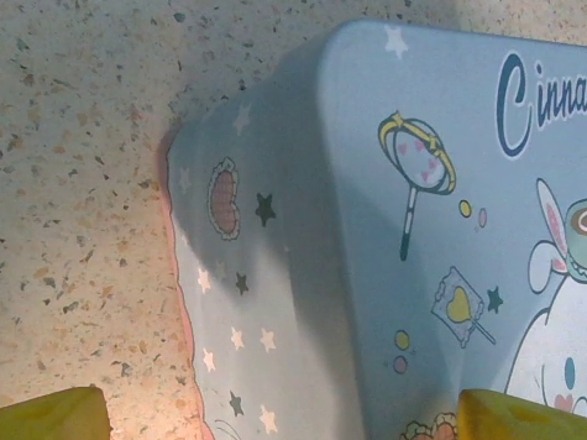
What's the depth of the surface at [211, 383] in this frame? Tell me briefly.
The camera is 12.6 centimetres from the surface at [211, 383].
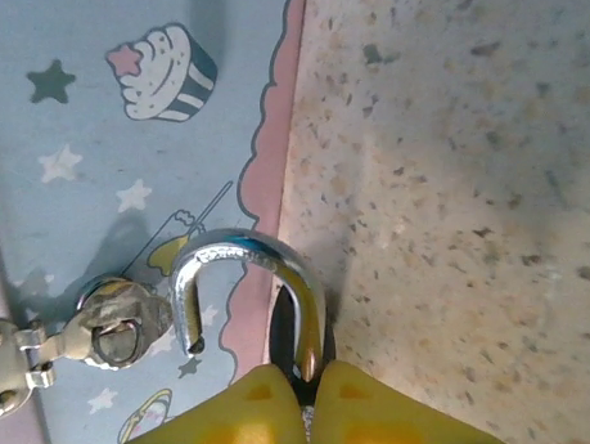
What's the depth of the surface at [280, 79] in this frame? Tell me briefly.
The camera is 10.0 centimetres from the surface at [280, 79].
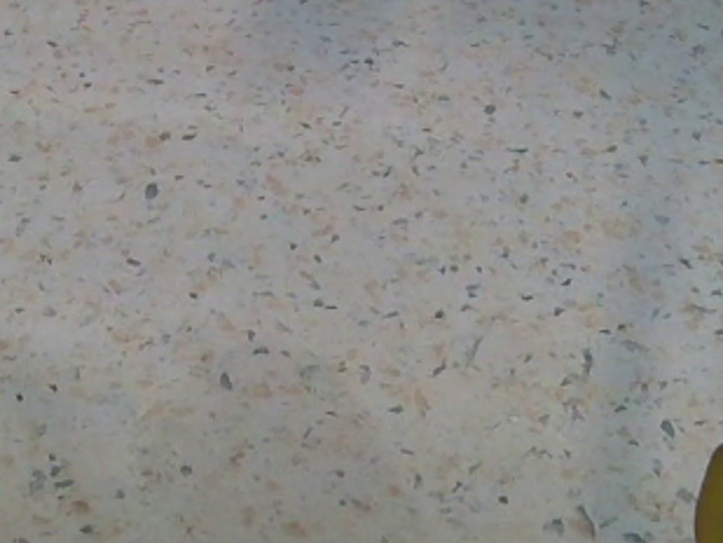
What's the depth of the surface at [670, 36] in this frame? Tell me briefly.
The camera is 28.1 centimetres from the surface at [670, 36].
